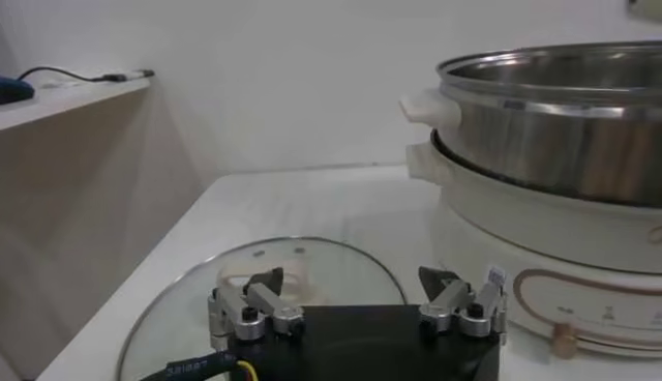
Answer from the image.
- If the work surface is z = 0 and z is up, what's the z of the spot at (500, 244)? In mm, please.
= 86
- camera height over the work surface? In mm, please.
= 273
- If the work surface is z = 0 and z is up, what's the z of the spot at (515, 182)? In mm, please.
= 150
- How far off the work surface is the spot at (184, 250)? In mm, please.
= 0
